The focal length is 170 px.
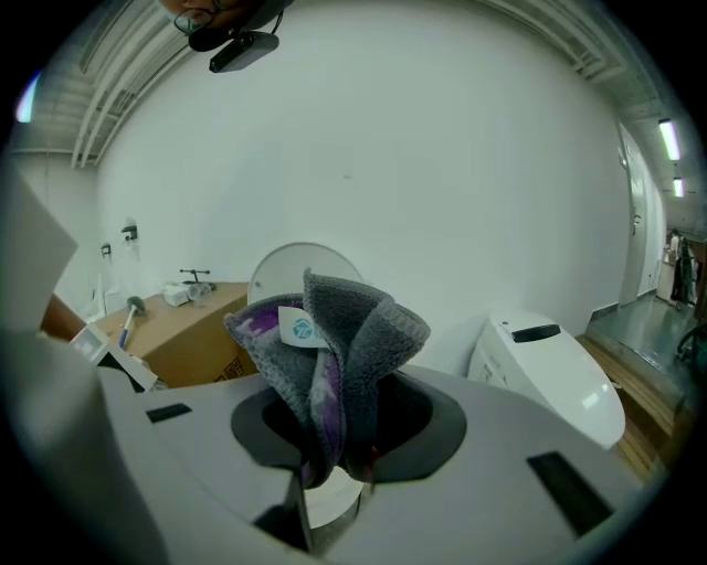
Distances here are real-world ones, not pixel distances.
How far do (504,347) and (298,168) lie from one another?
0.965 metres

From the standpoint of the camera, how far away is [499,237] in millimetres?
531

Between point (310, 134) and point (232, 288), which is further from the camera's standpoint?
point (232, 288)

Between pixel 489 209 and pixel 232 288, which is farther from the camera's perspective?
pixel 232 288

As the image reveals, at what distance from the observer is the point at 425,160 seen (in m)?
0.502

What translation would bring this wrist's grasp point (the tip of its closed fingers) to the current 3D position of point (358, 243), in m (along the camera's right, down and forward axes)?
(0.022, -0.184, 0.485)

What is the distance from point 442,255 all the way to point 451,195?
0.225 metres

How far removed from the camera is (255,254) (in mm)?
632

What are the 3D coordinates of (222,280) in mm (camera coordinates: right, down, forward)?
(-627, 6, 672)

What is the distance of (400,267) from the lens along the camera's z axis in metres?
0.598

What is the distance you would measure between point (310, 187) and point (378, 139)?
307 mm

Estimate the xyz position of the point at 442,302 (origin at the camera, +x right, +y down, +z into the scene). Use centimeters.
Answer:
(34.9, 9.3, 61.2)

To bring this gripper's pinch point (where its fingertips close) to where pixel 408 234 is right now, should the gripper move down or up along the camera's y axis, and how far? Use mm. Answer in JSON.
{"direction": "up", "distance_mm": 215}

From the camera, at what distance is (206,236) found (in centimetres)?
63.1

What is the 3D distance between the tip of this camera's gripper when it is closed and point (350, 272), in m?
0.292

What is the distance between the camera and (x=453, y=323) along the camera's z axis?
0.626 meters

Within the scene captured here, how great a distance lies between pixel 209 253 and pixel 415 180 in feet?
3.134

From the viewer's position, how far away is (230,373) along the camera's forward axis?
0.429 m

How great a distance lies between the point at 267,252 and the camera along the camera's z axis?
62.5 cm

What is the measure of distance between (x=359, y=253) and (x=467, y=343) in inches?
24.74

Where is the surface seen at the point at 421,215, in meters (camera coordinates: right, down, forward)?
(0.240, -0.229, 0.550)

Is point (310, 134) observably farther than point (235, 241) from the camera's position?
No

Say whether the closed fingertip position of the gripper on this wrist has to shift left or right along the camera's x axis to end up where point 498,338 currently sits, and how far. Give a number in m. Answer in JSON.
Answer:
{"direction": "right", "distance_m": 0.511}

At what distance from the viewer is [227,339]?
444 millimetres

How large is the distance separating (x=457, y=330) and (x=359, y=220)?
0.609 metres
